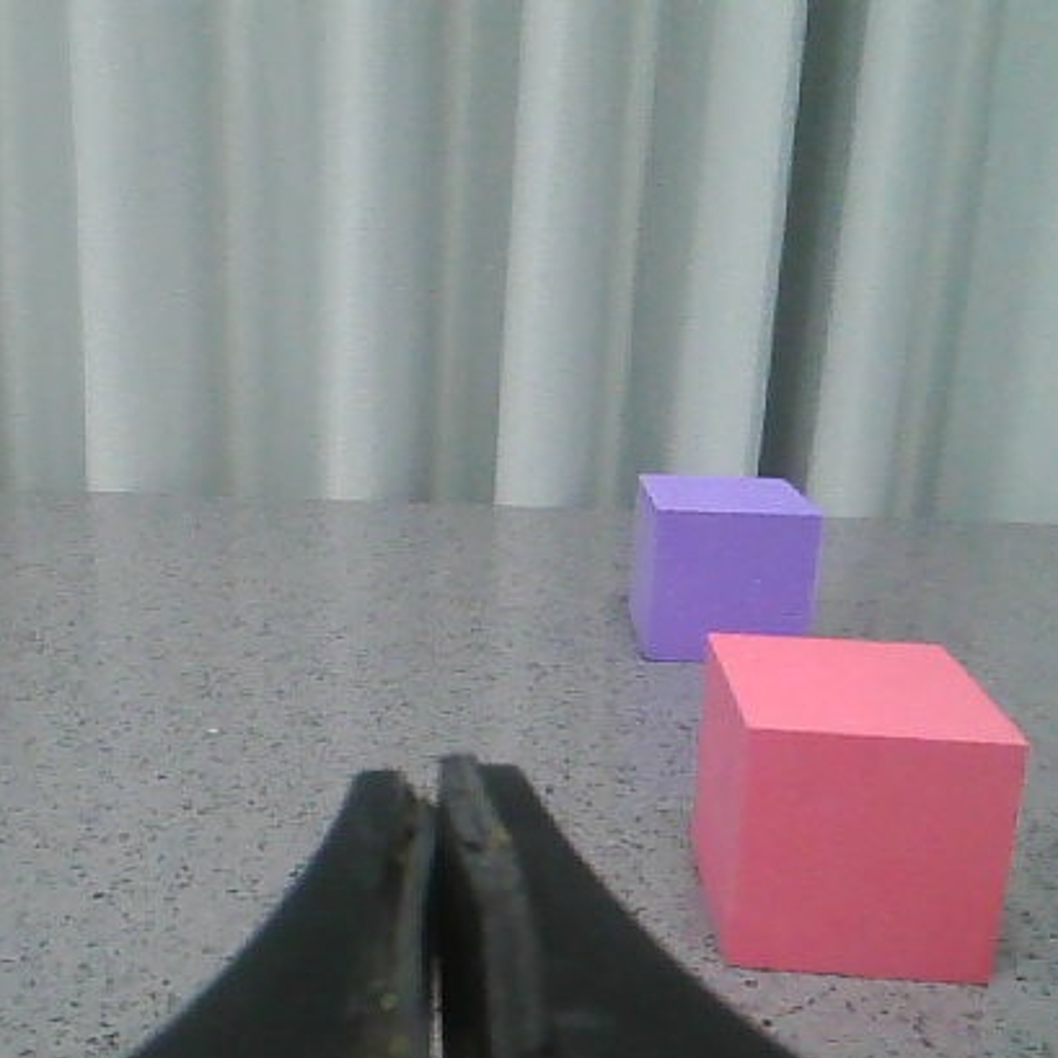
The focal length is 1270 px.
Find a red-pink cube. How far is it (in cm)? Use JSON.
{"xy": [857, 795], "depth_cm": 28.1}
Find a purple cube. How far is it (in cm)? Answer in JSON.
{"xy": [725, 554], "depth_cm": 47.1}
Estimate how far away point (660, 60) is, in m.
0.668
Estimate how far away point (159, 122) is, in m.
0.671
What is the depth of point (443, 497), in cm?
74.4
